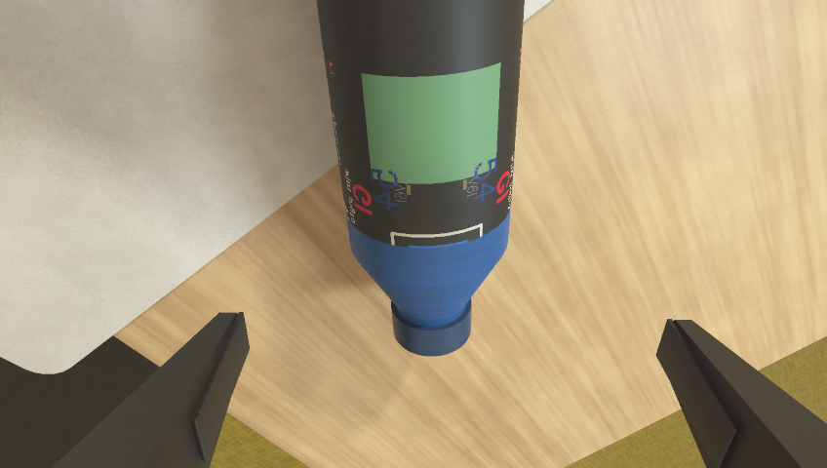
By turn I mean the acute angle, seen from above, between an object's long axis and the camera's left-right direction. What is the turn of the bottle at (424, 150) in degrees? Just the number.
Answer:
87
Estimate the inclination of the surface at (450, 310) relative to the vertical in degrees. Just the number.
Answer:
61
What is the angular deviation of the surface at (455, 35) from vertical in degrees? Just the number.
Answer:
85
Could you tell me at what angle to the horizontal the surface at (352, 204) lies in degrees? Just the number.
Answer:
68
